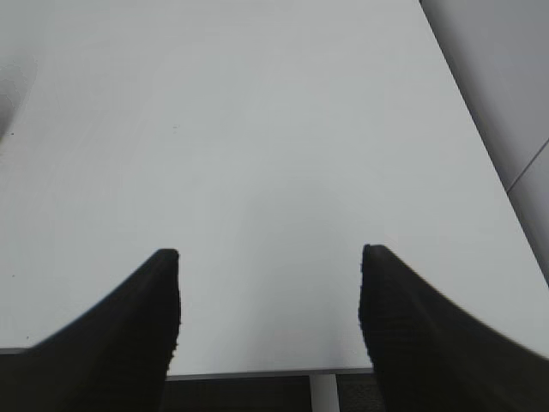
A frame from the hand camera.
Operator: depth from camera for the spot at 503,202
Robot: Roughly 16.6 inches
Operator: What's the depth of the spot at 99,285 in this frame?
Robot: Roughly 14.1 inches
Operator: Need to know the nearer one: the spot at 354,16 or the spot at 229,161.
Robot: The spot at 229,161
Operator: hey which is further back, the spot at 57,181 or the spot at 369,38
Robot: The spot at 369,38
